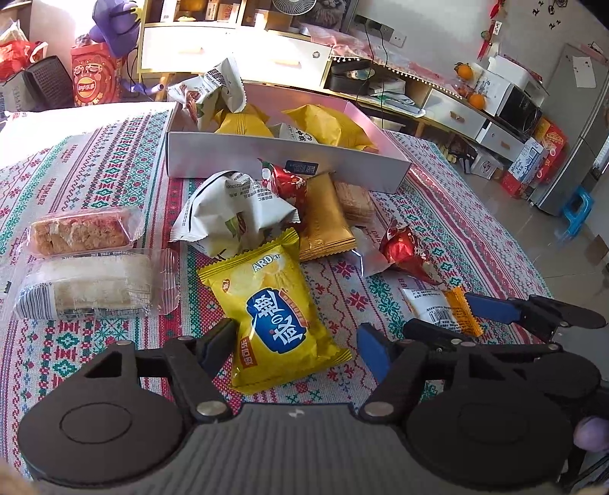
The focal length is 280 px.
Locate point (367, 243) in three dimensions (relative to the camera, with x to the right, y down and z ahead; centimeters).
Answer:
(5.1, -1.2, 19.7)

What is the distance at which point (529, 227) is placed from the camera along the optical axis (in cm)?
133.8

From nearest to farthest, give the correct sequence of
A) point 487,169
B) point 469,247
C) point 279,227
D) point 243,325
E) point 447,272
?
point 243,325
point 279,227
point 447,272
point 469,247
point 487,169

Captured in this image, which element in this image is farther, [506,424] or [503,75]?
[503,75]

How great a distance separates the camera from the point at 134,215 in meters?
0.157

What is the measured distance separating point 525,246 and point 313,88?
133.6cm

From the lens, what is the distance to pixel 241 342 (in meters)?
0.126

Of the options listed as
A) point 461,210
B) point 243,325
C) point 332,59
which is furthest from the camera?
point 332,59

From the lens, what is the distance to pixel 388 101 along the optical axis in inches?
42.06

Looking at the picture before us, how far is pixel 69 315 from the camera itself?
12.1 centimetres

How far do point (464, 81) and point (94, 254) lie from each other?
182.3 cm

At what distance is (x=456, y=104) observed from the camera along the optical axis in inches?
43.84

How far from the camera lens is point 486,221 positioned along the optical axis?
34.7cm

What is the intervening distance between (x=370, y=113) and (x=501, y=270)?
1.108 meters

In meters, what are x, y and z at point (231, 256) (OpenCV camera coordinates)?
(-0.036, -0.003, 0.157)

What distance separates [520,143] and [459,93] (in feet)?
1.885

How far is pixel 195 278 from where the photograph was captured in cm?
17.2

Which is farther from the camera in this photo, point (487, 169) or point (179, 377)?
point (487, 169)

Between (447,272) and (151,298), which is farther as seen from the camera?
(447,272)

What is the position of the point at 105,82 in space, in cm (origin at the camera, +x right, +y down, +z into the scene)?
(-78.4, -73.1, 79.3)

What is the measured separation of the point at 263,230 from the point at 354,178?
14.5 cm

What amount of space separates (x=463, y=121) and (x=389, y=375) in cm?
161.6

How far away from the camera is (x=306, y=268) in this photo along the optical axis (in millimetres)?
192
